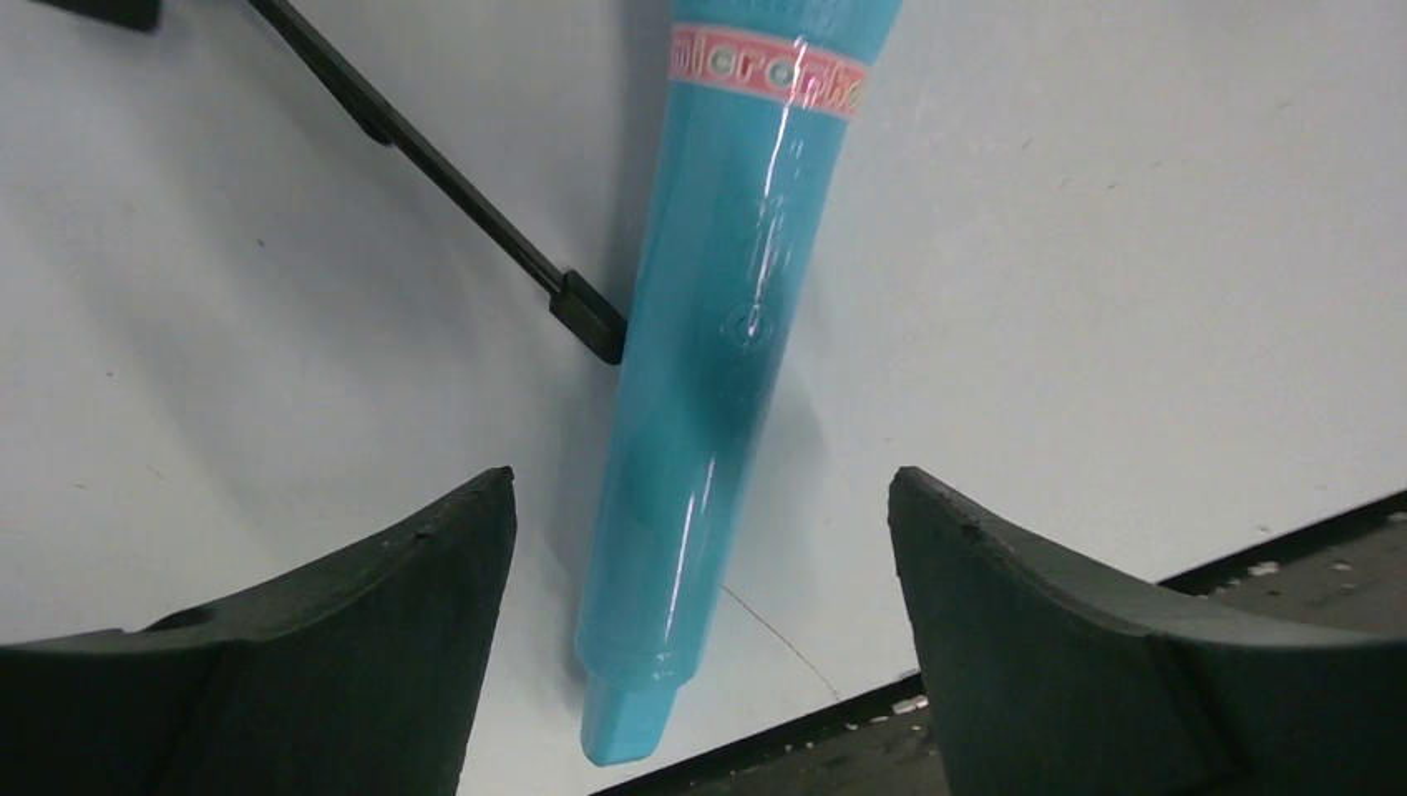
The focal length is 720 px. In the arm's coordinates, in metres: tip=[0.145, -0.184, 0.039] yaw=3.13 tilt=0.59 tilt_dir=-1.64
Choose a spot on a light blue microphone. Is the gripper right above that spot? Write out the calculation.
Light blue microphone: at (769, 58)
Spot straight below the gripper: (700, 489)
Error right in the image: about 0.013 m
Error up in the image: about 0.081 m
Image right, in the arm's axes = (cos(yaw), sin(yaw)) = (cos(3.13), sin(3.13)) = (-1.000, 0.012)
Image up, in the arm's axes = (-sin(yaw), cos(yaw)) = (-0.012, -1.000)
Move = error right * image right + error up * image up = 0.013 * (-1.000, 0.012) + 0.081 * (-0.012, -1.000) = (-0.014, -0.081) m
Goal = tip + move = (0.145, -0.184) + (-0.014, -0.081) = (0.131, -0.265) m
Distance to move = sqrt((-0.014)^2 + (-0.081)^2) = 0.082 m
Lined up (within 0.02 m)? 0.082 >= 0.02, so no
